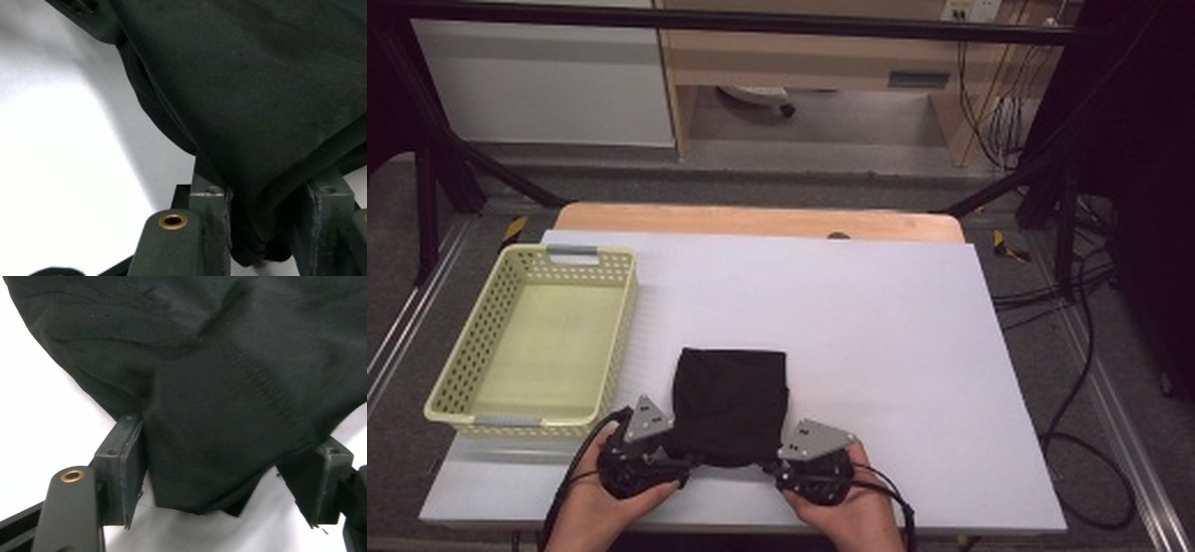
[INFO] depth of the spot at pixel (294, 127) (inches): 3
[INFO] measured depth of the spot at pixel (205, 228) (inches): 3
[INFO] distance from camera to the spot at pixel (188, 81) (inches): 4
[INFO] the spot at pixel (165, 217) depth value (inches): 3
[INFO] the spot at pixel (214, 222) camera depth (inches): 3
